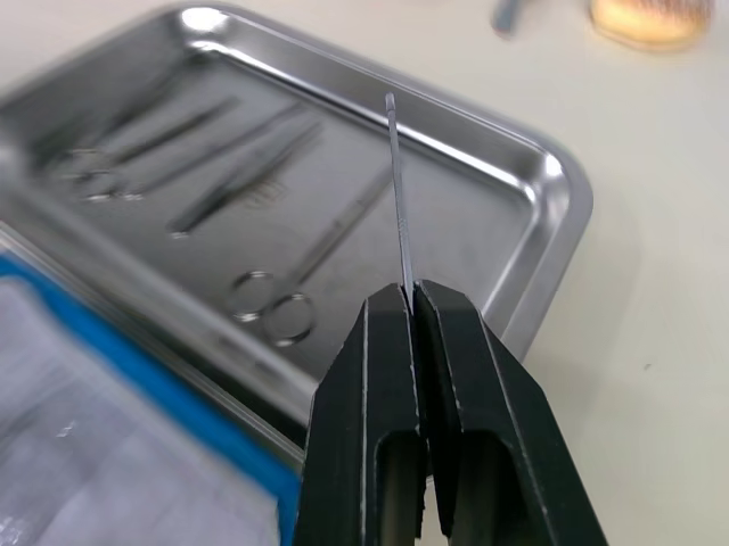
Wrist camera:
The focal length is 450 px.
depth of the surface at (345, 206):
0.25 m
straight-line distance the surface at (345, 206) to the surface at (243, 323):
0.09 m
estimated depth of the surface at (174, 291):
0.21 m
the surface at (56, 131) vs the surface at (173, 453) nearer camera:
the surface at (173, 453)
